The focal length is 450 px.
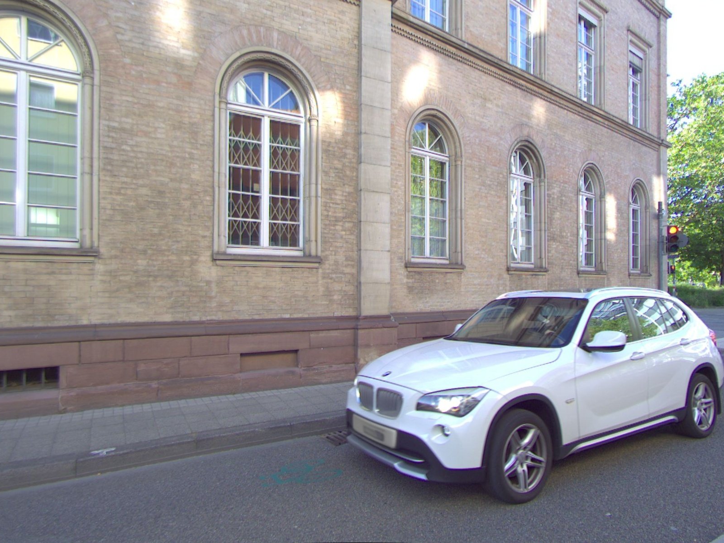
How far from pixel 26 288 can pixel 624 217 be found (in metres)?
14.3

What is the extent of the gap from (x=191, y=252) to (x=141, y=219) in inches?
27.5

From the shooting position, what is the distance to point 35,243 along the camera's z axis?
5.09m

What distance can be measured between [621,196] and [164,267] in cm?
1286

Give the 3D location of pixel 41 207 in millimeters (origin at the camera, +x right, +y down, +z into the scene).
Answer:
(-4133, -799, 5745)

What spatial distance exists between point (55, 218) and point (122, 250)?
3.59 ft

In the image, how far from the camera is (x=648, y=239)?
567 inches

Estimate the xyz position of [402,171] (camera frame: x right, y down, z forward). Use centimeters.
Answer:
(71, -171, 792)

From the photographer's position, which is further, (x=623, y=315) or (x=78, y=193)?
(x=78, y=193)

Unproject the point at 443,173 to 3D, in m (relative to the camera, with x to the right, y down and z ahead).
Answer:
(1.63, -1.87, 8.89)

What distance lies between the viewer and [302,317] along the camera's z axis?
6567 millimetres

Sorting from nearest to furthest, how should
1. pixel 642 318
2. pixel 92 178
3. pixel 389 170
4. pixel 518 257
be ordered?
1. pixel 642 318
2. pixel 92 178
3. pixel 389 170
4. pixel 518 257

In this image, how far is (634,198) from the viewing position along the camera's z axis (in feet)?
46.9

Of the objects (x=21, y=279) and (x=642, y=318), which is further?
(x=21, y=279)

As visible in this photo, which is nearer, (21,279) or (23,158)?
(21,279)

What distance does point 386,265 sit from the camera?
7.56 meters

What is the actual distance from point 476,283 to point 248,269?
4879mm

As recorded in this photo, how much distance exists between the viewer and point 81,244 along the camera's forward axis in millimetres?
5293

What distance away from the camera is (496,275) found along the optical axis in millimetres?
9495

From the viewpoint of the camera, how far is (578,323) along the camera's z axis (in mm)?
5915

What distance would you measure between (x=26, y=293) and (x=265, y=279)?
274cm

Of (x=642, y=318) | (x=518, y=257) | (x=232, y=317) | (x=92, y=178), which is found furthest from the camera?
(x=518, y=257)

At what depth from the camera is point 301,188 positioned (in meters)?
6.79
